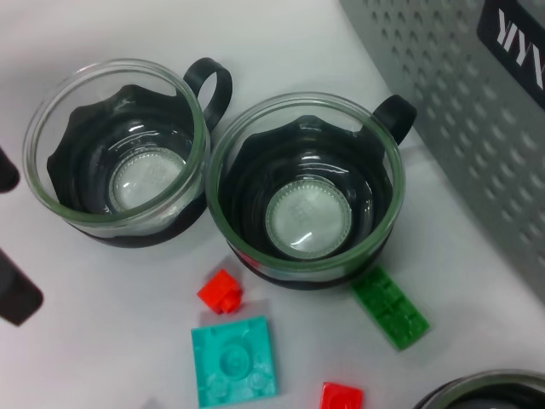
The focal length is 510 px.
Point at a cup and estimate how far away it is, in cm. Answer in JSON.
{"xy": [116, 149], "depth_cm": 24.9}
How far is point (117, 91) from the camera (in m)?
0.233
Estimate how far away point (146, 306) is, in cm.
22.9
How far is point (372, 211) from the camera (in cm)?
21.5
